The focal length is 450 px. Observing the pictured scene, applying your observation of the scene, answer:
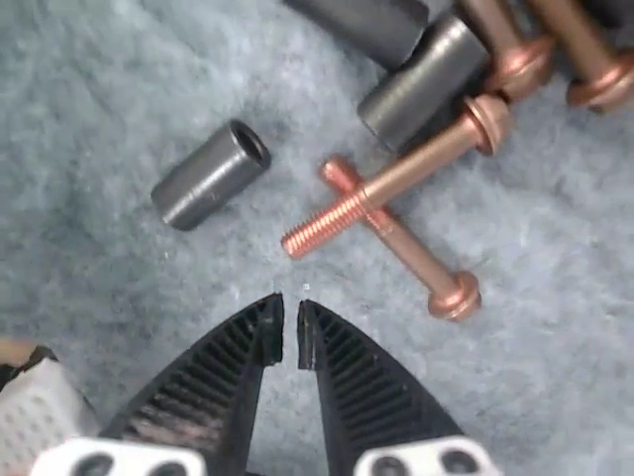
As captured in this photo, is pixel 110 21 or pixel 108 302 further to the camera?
pixel 108 302

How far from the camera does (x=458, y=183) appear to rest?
0.146 m

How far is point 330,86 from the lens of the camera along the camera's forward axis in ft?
0.428

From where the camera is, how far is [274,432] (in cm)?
20.6

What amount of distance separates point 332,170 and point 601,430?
18.4cm

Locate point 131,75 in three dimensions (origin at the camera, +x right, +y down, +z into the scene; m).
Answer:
(-0.055, -0.046, 0.127)

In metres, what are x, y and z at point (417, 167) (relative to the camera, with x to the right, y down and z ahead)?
(0.027, -0.021, 0.132)

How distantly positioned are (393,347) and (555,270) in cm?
6.8

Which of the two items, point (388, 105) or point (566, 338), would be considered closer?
point (388, 105)

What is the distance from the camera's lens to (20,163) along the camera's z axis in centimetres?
13.9

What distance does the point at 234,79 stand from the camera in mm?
128

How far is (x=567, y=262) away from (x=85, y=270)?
17.3 centimetres

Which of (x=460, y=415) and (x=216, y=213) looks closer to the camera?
(x=216, y=213)

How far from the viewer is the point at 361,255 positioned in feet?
0.524

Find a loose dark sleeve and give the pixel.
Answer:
(210, 174)

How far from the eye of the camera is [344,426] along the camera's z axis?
3.42 inches

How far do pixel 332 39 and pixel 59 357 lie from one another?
0.523ft

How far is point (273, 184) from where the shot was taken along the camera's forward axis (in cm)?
14.5
